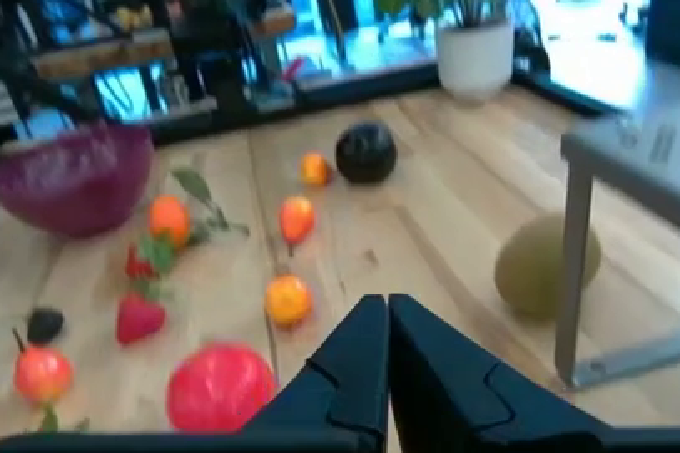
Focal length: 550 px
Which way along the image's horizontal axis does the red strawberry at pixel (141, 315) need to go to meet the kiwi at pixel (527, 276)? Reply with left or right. right
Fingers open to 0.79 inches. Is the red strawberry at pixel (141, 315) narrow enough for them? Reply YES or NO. NO.
